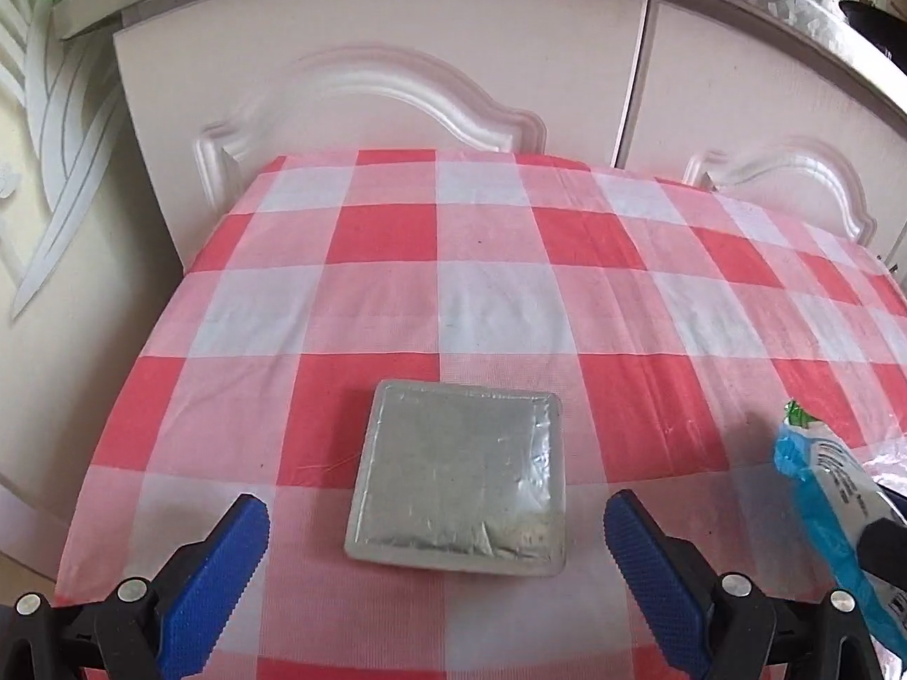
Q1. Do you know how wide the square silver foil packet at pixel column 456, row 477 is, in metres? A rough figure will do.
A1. 0.06 metres

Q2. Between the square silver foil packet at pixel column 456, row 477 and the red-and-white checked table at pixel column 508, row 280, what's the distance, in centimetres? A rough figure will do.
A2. 10 centimetres

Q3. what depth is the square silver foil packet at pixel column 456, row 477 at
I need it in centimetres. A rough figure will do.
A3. 13 centimetres

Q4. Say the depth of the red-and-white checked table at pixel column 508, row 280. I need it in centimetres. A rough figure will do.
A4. 19 centimetres

